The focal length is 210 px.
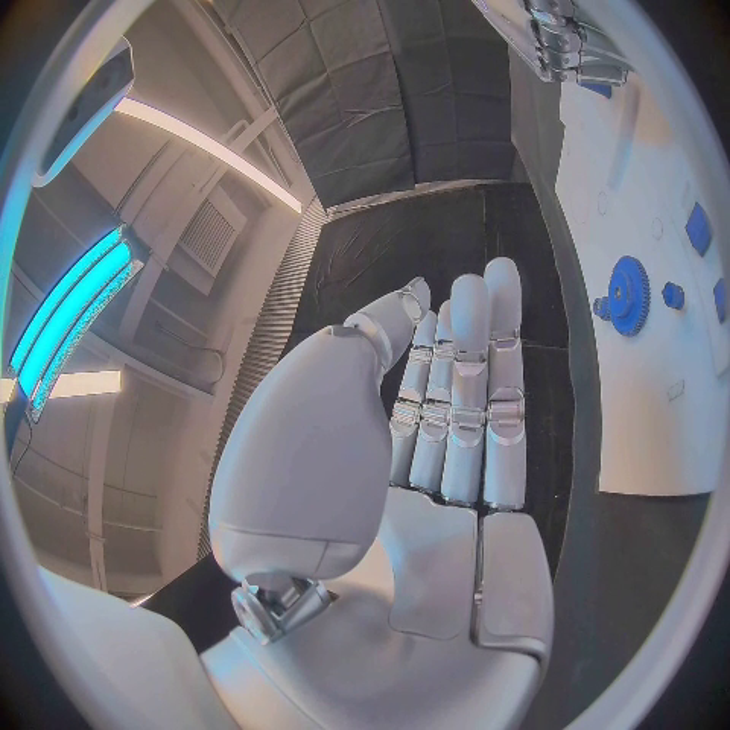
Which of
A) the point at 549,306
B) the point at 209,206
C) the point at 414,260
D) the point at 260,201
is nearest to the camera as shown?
the point at 549,306

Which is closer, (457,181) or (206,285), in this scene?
(457,181)

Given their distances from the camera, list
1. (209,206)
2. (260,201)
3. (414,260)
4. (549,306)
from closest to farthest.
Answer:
(549,306) < (414,260) < (209,206) < (260,201)

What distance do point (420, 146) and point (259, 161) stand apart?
201.9cm

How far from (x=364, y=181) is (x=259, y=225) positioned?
1.235 metres

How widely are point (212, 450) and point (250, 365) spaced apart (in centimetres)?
61.9

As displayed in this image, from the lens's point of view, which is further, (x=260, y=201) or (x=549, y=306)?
(x=260, y=201)

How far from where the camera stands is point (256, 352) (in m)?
1.242

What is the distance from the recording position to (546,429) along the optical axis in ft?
1.709

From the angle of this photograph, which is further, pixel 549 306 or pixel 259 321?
pixel 259 321

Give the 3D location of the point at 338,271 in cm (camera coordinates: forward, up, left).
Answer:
(108.7, 41.7, 16.6)

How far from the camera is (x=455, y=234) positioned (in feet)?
2.788

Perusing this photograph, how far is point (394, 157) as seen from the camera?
36.70 inches

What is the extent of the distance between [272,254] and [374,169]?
3.245 ft

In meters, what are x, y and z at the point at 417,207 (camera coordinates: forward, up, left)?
(1.001, 0.702, -0.269)

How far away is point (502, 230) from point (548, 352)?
492 mm

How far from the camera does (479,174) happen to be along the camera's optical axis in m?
0.865

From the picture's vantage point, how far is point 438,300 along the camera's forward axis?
79.0 cm

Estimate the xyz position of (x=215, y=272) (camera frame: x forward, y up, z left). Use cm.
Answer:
(143.3, 64.6, 132.8)

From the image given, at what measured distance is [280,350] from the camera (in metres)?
1.115

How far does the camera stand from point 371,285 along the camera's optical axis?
3.135 ft

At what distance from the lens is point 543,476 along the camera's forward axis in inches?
19.08

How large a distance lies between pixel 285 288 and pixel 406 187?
930mm
